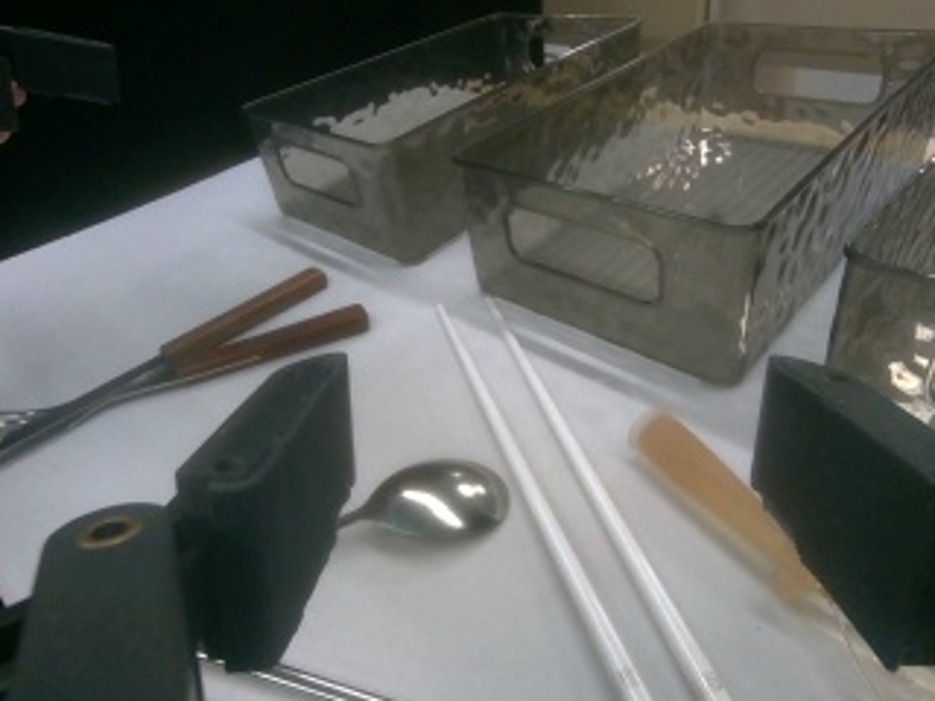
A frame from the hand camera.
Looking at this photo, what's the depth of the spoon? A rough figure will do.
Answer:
That's 9in.
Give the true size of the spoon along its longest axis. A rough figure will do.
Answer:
Estimated 2in.
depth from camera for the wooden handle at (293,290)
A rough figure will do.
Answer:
About 14in from the camera.
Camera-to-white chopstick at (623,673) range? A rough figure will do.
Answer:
Approximately 7in.
